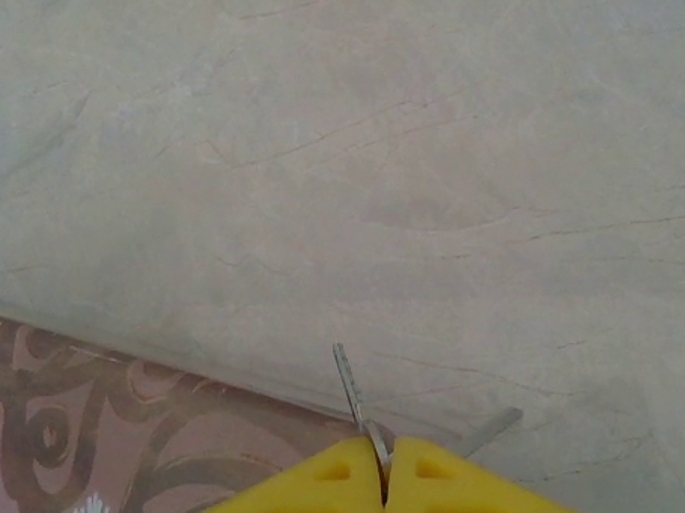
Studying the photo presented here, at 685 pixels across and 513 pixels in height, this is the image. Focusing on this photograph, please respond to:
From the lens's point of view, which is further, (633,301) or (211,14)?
(211,14)

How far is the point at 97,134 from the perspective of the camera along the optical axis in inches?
10.56

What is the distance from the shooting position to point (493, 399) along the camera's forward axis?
0.176m

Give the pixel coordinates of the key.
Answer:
[365, 415]

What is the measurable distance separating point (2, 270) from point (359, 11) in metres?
0.191

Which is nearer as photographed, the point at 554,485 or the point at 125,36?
the point at 554,485

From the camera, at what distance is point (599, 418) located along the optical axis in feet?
0.535

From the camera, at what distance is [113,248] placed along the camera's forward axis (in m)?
0.247

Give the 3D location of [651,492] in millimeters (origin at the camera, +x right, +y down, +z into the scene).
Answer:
(83, 63, 154)

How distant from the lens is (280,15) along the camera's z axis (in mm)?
246

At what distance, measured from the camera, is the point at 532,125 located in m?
0.192

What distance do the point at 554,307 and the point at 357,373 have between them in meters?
0.066

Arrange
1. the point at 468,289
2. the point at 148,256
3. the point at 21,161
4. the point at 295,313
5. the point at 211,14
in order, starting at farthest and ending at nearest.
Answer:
the point at 21,161, the point at 211,14, the point at 148,256, the point at 295,313, the point at 468,289

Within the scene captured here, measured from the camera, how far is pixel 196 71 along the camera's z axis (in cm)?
25.6

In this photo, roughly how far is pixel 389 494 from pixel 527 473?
10.9 cm

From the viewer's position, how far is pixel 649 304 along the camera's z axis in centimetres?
16.5

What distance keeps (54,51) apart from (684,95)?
10.95 inches

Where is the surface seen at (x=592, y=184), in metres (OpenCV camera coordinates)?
(0.078, -0.023, 0.180)
